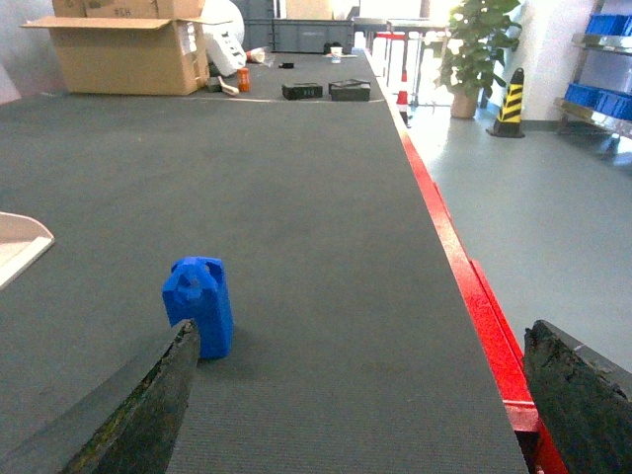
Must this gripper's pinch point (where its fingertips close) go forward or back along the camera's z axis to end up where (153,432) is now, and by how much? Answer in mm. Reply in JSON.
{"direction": "back", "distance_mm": 23}

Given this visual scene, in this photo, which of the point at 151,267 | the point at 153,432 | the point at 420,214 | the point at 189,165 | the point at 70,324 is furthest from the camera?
the point at 189,165

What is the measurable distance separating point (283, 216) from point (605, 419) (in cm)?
56.8

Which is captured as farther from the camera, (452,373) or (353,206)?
(353,206)

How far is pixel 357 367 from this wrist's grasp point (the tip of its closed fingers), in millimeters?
270

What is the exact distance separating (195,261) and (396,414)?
20.7 centimetres

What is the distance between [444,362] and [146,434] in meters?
0.330

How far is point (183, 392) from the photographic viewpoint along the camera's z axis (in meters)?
0.091

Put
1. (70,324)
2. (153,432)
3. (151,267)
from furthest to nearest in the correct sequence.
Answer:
(151,267)
(70,324)
(153,432)

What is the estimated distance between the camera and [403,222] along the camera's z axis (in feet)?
2.016

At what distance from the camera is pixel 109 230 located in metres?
0.573

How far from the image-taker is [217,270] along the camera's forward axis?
353mm

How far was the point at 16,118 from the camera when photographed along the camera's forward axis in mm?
1140

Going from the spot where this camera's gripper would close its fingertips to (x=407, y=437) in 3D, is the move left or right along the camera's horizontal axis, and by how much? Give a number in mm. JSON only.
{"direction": "right", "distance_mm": 55}

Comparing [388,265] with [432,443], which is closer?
[432,443]

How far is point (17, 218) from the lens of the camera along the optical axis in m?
0.522

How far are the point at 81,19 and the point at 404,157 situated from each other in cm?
125.3

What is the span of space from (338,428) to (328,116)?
1.024 m

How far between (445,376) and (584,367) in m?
0.286

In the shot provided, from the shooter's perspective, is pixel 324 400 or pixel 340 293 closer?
pixel 324 400

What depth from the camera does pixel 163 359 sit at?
8.1 centimetres

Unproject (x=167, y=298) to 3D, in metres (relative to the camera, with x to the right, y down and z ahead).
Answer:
(-0.126, 0.045, 0.321)

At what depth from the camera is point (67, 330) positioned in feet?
1.286

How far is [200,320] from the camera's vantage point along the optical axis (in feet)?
1.103

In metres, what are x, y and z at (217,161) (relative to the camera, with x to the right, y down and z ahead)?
(-0.224, -0.178, 0.847)

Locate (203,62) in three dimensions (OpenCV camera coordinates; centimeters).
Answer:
(-48.4, -74.3, 160.7)

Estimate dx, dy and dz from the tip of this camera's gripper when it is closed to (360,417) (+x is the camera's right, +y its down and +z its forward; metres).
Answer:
(0.022, 0.115, 0.211)
